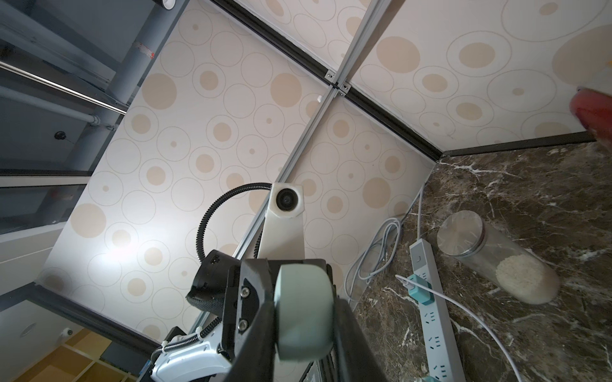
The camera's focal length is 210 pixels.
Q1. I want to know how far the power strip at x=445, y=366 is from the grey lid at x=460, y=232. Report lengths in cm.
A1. 22.1 cm

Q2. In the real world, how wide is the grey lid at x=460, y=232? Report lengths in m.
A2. 0.063 m

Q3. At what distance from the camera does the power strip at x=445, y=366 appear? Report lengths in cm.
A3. 35.5 cm

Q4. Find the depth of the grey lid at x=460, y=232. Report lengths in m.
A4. 0.309 m

